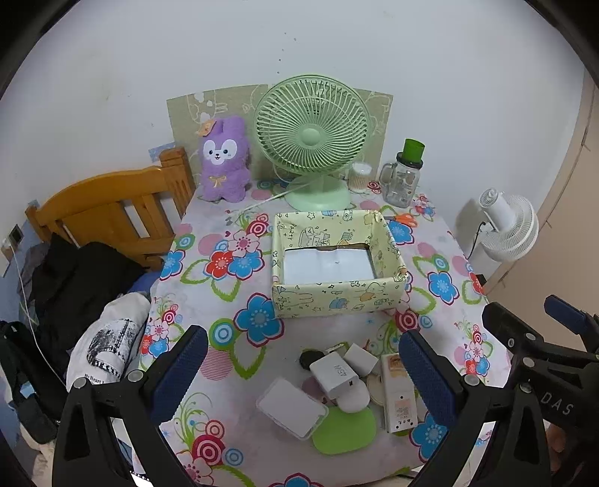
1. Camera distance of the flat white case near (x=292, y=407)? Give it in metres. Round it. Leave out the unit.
0.26
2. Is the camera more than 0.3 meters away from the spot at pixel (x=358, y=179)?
Yes
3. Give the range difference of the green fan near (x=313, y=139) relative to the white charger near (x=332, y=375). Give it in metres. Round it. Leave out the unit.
0.08
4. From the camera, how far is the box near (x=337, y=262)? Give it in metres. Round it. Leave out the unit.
0.44
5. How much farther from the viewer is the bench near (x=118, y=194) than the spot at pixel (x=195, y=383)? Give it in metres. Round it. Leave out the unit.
0.26
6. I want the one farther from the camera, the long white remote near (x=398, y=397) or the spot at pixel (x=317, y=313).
spot at pixel (x=317, y=313)
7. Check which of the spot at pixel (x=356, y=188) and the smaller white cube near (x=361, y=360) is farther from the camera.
spot at pixel (x=356, y=188)
